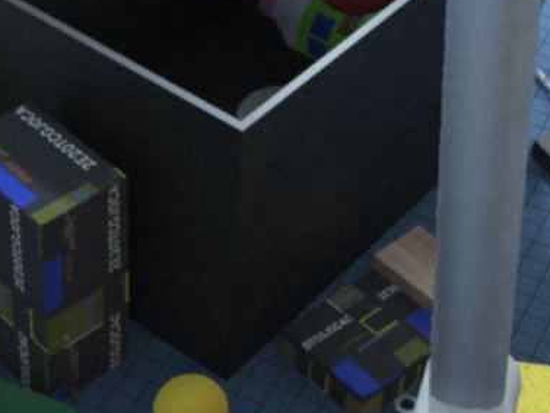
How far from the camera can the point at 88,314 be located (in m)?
1.010

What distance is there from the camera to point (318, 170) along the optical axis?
1.025m

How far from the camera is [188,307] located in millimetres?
1045

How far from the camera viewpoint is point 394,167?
112.9 centimetres

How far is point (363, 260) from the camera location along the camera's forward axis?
45.44 inches

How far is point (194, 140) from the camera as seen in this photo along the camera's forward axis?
946 millimetres

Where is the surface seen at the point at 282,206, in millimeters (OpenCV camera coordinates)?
(5, 0, 1006)

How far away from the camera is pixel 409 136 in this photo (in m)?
1.125

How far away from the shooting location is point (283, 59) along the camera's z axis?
4.311 feet

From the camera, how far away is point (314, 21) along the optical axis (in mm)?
1215
